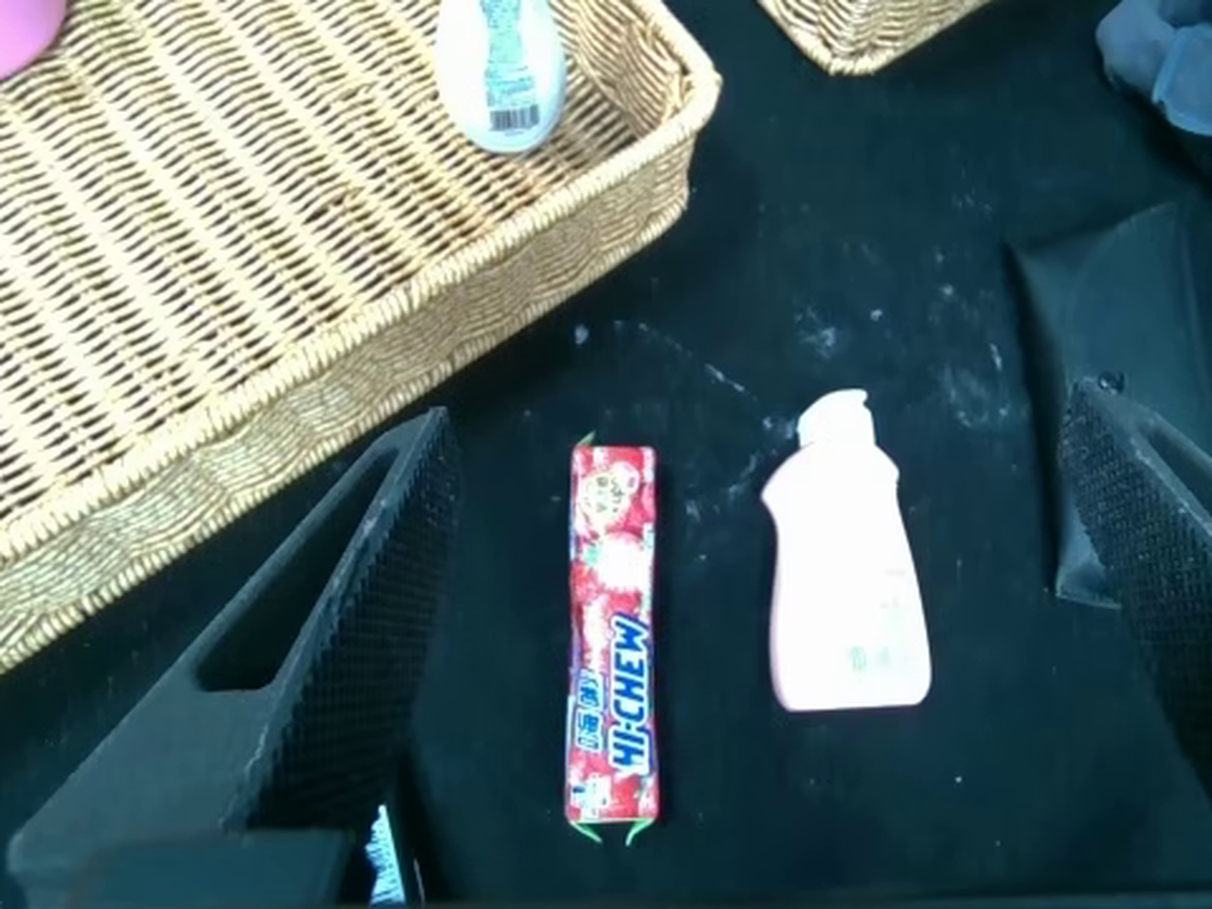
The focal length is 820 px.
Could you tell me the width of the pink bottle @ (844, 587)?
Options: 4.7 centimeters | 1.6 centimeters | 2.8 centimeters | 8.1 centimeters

4.7 centimeters

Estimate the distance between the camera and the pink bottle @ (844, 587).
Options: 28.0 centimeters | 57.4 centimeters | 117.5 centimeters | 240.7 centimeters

28.0 centimeters

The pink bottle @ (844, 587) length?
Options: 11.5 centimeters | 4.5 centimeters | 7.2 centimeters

11.5 centimeters

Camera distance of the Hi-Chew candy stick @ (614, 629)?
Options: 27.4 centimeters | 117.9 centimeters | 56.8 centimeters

27.4 centimeters

